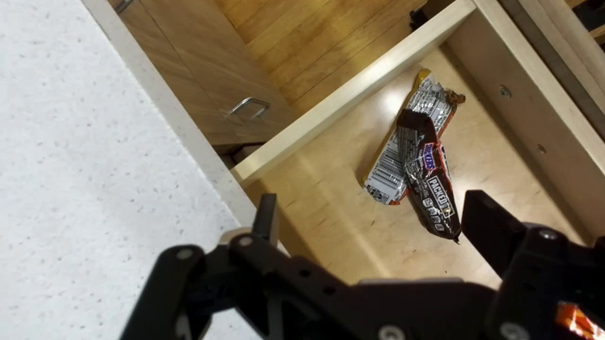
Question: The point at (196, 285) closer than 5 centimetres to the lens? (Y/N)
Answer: N.

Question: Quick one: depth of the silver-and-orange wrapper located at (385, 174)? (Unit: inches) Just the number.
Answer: 12.4

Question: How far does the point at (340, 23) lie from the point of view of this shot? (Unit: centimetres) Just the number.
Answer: 101.1

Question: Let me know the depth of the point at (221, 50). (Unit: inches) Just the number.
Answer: 25.2

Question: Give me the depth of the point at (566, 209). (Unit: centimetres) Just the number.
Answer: 31.5

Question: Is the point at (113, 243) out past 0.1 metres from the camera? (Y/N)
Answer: Y.

